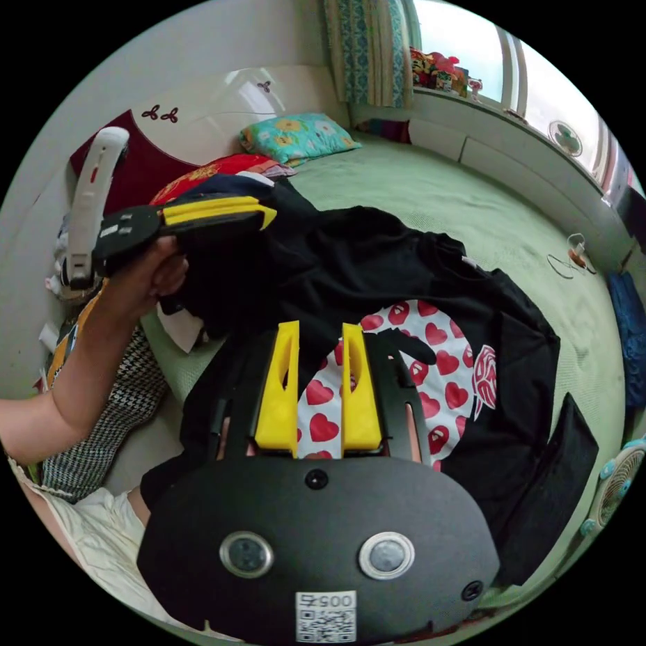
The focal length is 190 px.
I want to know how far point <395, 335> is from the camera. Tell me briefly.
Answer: 0.293 meters.
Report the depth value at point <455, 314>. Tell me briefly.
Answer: 0.292 meters.
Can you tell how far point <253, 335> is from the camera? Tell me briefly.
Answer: I'd estimate 0.317 meters.
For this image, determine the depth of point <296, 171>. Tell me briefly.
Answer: That's 0.680 meters.
